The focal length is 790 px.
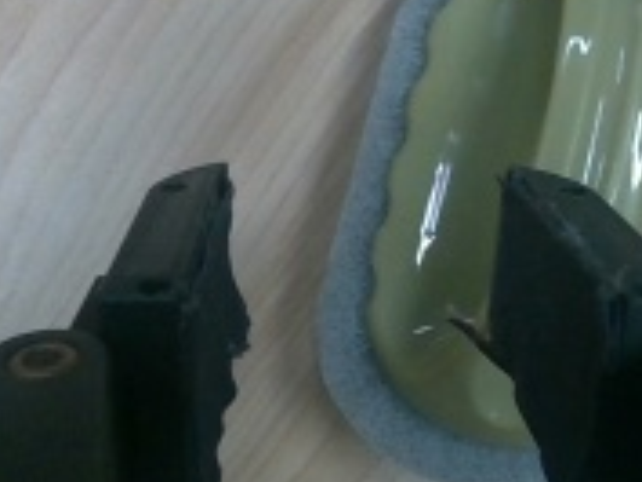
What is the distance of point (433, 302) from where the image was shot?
0.17 m

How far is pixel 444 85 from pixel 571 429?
10.3 cm

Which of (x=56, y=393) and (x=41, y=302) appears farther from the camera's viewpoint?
(x=41, y=302)

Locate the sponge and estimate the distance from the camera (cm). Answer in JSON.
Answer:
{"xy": [476, 132], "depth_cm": 16.6}

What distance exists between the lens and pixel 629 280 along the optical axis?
0.08 meters

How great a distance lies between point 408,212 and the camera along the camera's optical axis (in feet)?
0.56

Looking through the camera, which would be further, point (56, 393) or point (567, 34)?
point (567, 34)

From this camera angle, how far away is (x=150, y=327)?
7.7cm

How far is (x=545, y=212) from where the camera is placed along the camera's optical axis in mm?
94

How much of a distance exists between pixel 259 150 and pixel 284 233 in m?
0.02

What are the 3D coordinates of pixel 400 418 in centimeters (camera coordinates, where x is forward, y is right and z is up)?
(16.9, 1.7, -3.7)

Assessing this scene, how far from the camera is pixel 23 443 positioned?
0.06 m

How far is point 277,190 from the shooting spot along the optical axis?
19.6cm

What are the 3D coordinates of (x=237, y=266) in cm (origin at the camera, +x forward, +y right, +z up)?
(19.5, -2.1, -0.6)

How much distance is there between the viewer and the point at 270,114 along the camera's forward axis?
19.8 cm

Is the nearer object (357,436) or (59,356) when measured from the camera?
(59,356)

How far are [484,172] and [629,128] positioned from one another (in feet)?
0.10

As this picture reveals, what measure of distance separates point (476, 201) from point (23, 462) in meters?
0.12
